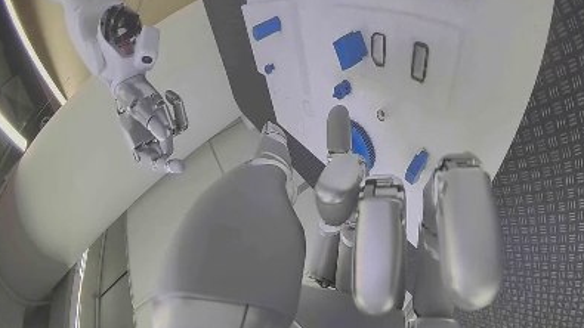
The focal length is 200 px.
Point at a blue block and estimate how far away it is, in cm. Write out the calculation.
Position in the image: (349, 50)
Edges: (344, 36), (357, 62)
Span in pixels = sqrt((357 - 344)^2 + (62 - 36)^2) = 29 px
Real span: about 2.1 cm
Distance from the camera = focal length * real span / span in pixels = 200 * 2.1 / 29 = 14.5 cm
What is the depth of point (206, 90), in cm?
147.5
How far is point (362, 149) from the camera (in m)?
0.216
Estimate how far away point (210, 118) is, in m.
1.563
